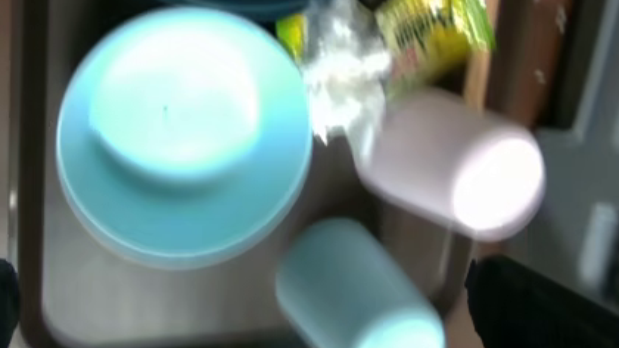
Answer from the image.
### From the wrist camera view, how far is the pale blue bowl located at (180, 207) from the fingertips?
16 cm

